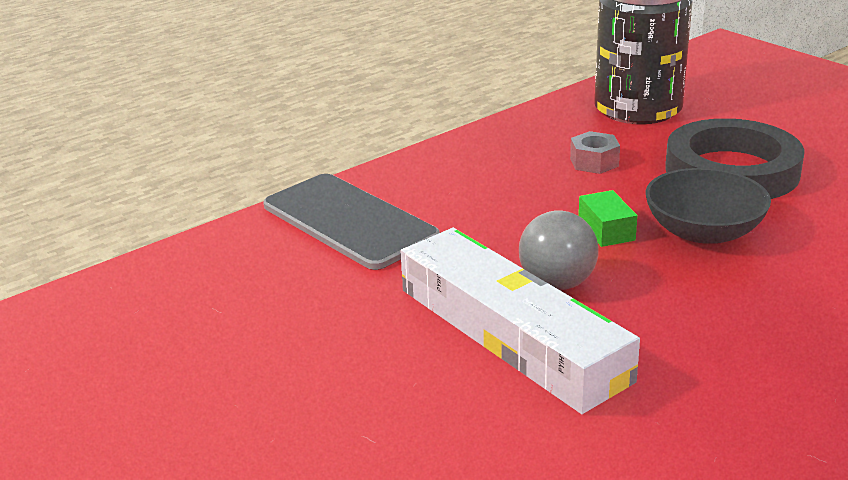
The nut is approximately 4 centimeters in width.
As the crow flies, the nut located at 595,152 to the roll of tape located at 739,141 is 14 centimeters.
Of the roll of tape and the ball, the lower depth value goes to the ball.
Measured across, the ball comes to 5 centimeters.
